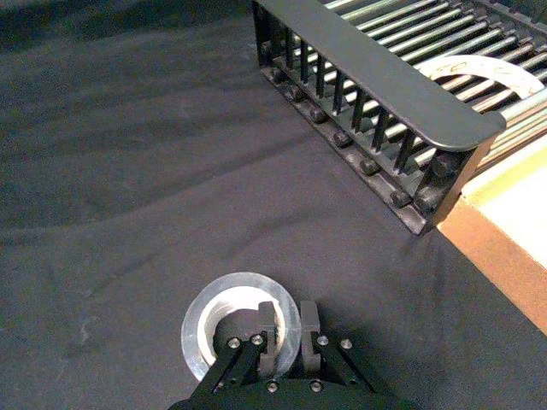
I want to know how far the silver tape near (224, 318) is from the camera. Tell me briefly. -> Roughly 19.0 cm from the viewpoint.
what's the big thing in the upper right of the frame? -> It's a rack with a row of shiny metal rods or rollers.
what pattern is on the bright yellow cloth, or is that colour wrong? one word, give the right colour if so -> Black
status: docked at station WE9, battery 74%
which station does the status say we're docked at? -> Station WE9
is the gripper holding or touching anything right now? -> Its fingers are straddling the side of a roll of tape, with one inside the ring, though a firm grip isn't clear.
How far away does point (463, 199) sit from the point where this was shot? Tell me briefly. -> 18.5 cm from the camera.
